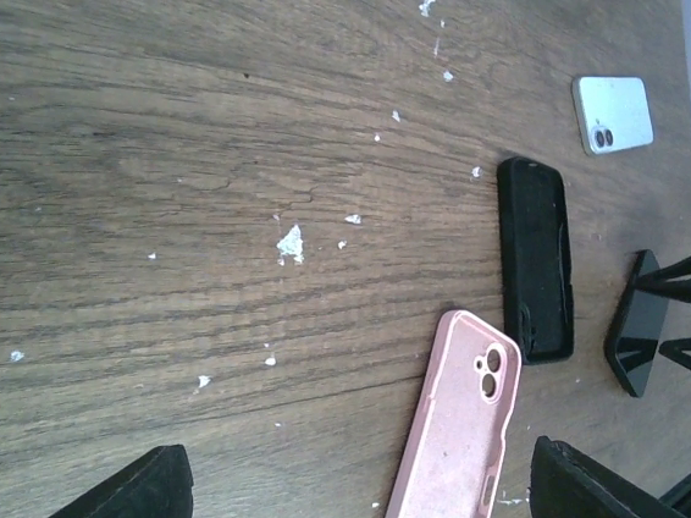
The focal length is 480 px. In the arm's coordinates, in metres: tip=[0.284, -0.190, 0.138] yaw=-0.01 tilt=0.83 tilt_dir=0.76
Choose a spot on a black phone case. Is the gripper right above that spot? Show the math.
Black phone case: at (532, 210)
Where the gripper would land: (168, 409)
Gap right in the picture: about 0.262 m
Gap up in the picture: about 0.128 m
Picture right, in the arm's axes = (cos(yaw), sin(yaw)) = (cos(-0.01), sin(-0.01)) = (1.000, -0.010)
Picture up, in the arm's axes = (-sin(yaw), cos(yaw)) = (0.010, 1.000)
Move = gap right * picture right + gap up * picture up = 0.262 * (1.000, -0.010) + 0.128 * (0.010, 1.000) = (0.263, 0.125) m
New position = tip + move = (0.284, -0.190) + (0.263, 0.125) = (0.547, -0.065) m
Distance to move = sqrt(0.263^2 + 0.125^2) = 0.291 m
Lined up (within 0.02 m)? 0.291 >= 0.02, so no
